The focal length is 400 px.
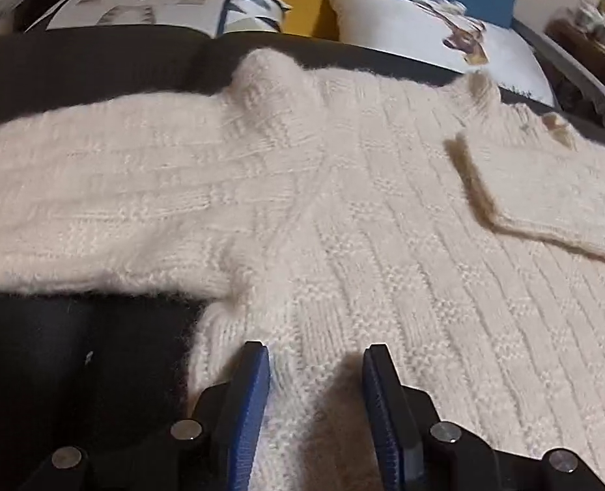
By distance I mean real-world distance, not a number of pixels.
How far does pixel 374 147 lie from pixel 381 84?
0.073 m

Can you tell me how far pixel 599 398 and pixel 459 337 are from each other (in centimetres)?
7.7

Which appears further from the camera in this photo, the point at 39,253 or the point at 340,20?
the point at 340,20

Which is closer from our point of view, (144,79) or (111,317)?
(111,317)

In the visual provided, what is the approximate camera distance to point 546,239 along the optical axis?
18.6 centimetres

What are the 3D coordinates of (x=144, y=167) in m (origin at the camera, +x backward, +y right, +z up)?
(-0.161, -0.068, 0.034)

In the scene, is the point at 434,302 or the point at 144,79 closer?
the point at 434,302

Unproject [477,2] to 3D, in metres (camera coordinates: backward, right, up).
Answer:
(-0.798, 0.432, 0.611)

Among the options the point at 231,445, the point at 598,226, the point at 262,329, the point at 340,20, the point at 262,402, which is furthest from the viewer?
the point at 340,20

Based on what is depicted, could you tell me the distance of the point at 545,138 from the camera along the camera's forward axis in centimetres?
28.0

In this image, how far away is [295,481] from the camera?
98mm

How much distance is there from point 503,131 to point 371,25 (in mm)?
546

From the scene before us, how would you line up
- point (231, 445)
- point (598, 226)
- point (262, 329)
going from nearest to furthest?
point (231, 445) → point (262, 329) → point (598, 226)

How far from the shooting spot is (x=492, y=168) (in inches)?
8.15

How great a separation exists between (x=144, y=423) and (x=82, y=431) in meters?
0.021

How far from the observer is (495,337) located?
5.51 inches

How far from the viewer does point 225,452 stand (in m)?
0.073

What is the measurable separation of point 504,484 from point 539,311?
0.369 feet

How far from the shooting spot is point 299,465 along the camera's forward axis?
0.101 metres

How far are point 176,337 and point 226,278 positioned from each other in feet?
0.086

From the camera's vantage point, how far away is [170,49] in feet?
0.967

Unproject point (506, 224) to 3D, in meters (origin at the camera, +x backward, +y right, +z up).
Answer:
(-0.180, 0.101, 0.011)

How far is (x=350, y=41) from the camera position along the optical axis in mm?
696
